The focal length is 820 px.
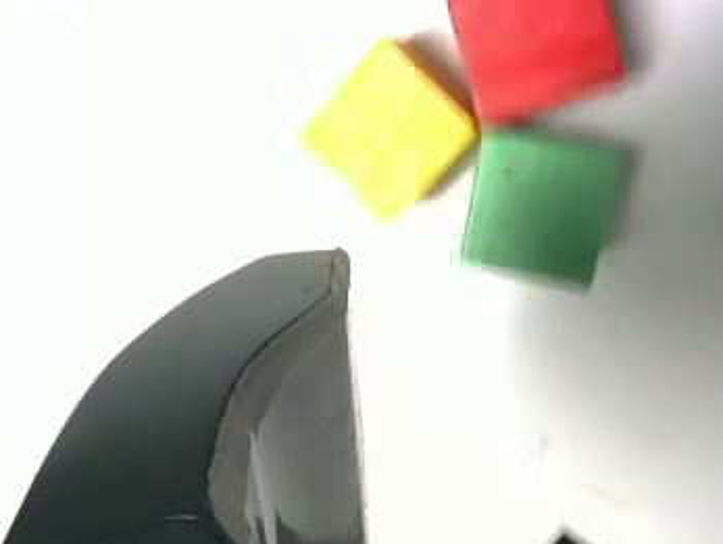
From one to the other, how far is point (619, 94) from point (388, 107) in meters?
0.07

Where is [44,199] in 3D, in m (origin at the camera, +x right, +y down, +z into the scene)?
(-0.124, -0.028, 0.318)

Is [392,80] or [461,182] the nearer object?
[392,80]

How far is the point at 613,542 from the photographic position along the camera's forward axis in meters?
0.30

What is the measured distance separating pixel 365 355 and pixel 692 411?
0.379 ft

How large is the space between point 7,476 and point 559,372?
0.25m

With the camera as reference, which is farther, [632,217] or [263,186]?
[263,186]

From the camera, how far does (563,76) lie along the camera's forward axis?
8.92 inches

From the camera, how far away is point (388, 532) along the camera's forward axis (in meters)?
0.32

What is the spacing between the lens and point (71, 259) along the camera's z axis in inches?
12.69

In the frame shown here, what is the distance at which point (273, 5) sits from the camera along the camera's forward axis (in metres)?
0.28

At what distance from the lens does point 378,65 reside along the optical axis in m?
0.24

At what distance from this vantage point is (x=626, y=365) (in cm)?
27.9

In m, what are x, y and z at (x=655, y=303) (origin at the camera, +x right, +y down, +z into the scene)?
(0.097, 0.011, 0.272)

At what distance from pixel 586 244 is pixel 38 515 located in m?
0.19

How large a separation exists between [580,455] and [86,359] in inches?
7.88

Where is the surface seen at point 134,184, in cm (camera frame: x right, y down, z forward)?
(-8.6, -3.3, 30.8)

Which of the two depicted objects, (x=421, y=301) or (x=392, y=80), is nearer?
(x=392, y=80)

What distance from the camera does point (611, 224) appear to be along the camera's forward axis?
269mm

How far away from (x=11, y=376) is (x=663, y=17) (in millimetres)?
286

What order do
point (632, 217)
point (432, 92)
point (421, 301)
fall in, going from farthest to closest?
point (421, 301) → point (632, 217) → point (432, 92)

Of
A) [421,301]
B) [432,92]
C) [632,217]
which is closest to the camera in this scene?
[432,92]

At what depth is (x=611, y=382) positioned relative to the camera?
0.924 ft
